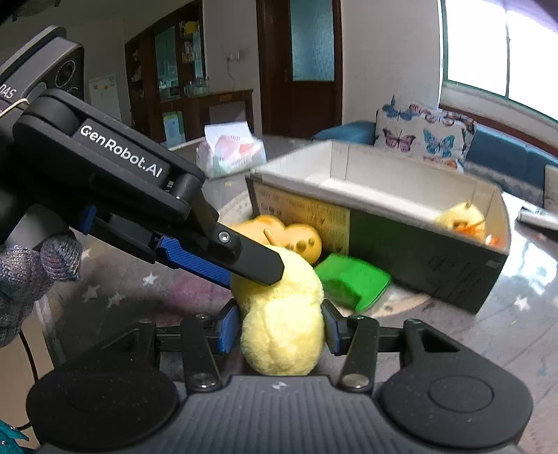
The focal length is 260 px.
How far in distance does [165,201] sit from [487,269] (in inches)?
8.76

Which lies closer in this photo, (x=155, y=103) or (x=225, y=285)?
(x=225, y=285)

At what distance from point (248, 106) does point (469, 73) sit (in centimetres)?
227.0

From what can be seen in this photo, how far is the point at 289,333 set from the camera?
11.3cm

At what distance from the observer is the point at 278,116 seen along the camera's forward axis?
8.009 ft

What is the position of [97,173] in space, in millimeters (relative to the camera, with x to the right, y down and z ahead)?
(-57, -22, 66)

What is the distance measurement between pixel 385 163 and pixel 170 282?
336 millimetres

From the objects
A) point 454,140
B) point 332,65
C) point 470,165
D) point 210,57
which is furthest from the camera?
point 210,57

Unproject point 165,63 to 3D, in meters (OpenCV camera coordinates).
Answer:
(-1.839, -2.902, 3.205)

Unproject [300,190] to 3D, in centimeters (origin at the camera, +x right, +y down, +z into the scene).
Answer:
(2.2, -4.9, 24.2)

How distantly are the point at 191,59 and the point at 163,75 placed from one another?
1.09 meters

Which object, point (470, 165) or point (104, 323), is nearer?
point (104, 323)

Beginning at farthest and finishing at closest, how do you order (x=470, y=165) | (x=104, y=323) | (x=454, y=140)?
(x=470, y=165)
(x=454, y=140)
(x=104, y=323)

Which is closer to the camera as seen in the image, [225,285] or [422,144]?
[225,285]

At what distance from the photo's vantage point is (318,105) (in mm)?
2157

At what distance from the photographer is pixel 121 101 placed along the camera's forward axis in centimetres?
342.5

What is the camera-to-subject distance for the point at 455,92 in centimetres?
162.6

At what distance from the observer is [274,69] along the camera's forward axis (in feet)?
7.07

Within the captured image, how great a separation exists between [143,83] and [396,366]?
15.648 feet

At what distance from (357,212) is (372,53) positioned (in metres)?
2.03

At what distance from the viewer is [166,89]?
352.2 centimetres

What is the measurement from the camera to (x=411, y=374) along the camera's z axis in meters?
0.05

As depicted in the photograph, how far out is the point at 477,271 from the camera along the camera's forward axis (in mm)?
165
